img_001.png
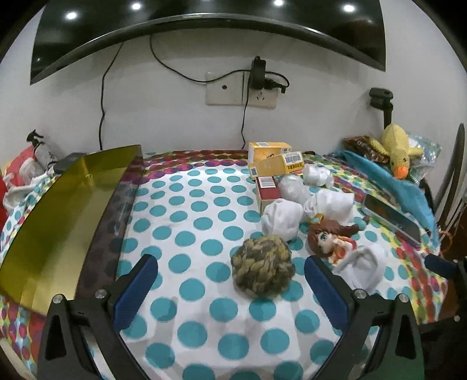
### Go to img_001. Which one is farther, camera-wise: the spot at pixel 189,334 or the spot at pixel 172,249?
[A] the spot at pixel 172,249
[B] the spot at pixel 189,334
[A]

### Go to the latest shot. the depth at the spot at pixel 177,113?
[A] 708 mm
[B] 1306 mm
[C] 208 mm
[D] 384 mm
[D]

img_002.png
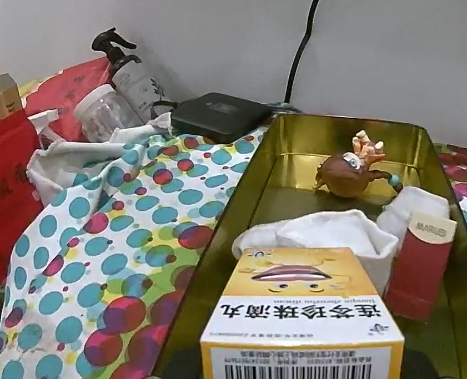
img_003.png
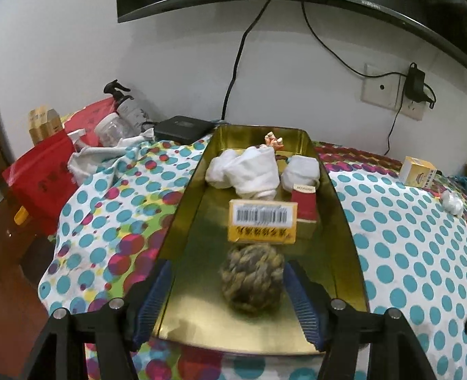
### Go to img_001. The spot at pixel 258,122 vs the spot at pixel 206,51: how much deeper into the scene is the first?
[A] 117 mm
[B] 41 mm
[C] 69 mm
[A]

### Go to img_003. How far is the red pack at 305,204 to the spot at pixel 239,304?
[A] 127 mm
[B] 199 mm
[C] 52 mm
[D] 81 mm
[A]

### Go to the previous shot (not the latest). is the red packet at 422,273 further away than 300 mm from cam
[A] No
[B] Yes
[A]

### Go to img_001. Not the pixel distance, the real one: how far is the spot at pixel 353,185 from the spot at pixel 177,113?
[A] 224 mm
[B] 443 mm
[B]

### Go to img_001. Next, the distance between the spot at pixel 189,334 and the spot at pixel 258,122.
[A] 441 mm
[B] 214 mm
[A]

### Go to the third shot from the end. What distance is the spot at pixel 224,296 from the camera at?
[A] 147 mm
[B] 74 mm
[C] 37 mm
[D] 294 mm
[A]

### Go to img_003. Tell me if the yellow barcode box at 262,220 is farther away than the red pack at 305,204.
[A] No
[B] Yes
[A]

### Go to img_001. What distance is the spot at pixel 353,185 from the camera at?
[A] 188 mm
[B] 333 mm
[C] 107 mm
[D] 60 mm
[B]

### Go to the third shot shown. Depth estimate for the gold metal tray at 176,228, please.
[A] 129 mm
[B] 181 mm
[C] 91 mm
[B]

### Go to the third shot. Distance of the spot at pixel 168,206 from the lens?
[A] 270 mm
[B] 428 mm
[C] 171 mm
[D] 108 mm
[A]

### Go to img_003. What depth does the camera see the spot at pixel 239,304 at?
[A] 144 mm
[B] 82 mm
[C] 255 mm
[A]

